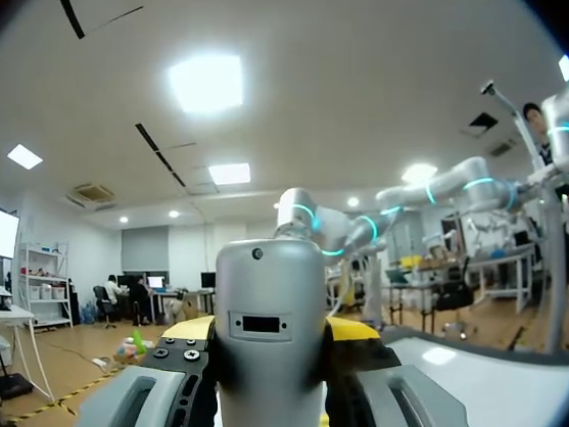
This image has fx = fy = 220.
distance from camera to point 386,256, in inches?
roughly 197.9 inches
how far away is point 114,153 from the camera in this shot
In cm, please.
roughly 211.1 centimeters
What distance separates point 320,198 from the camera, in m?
roughly 4.707 meters
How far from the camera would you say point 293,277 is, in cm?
roughly 7.9 centimeters
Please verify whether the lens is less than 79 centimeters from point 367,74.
no
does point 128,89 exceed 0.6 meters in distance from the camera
yes
